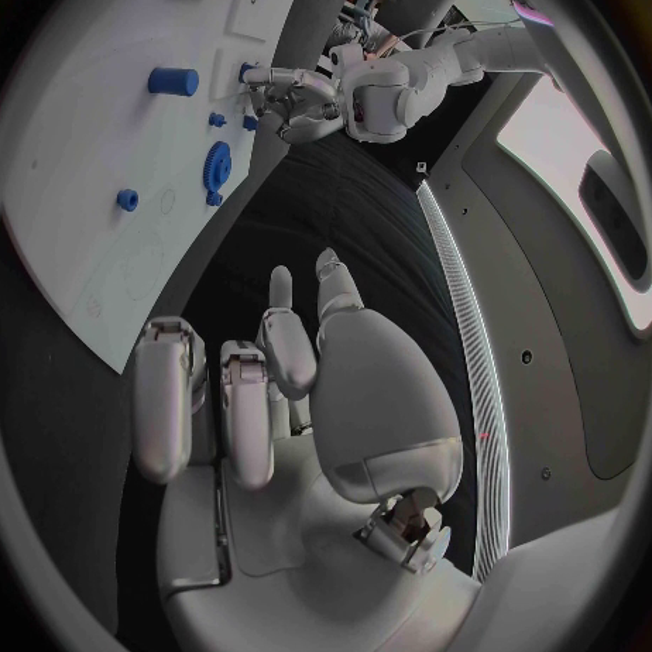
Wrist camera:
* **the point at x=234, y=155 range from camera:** 25.8 cm
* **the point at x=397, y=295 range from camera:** 108.5 cm
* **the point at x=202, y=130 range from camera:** 14.8 cm
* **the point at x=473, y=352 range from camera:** 119.2 cm
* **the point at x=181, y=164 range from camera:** 14.3 cm
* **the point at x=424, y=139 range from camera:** 216.1 cm
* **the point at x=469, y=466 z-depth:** 86.2 cm
